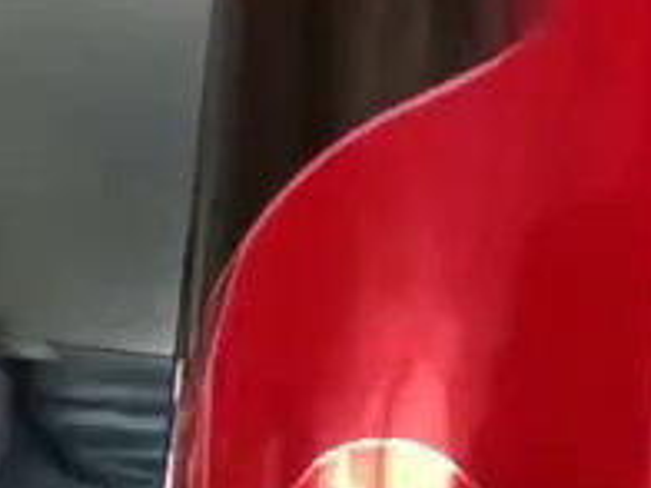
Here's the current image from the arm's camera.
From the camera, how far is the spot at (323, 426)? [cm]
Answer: 6.8 cm.
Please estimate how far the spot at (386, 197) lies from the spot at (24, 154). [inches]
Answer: 8.3 in.
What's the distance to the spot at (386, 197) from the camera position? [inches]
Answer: 2.7 in.
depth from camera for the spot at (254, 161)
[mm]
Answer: 77 mm.
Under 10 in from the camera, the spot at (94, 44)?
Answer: Yes.
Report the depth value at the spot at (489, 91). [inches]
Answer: 2.7 in.
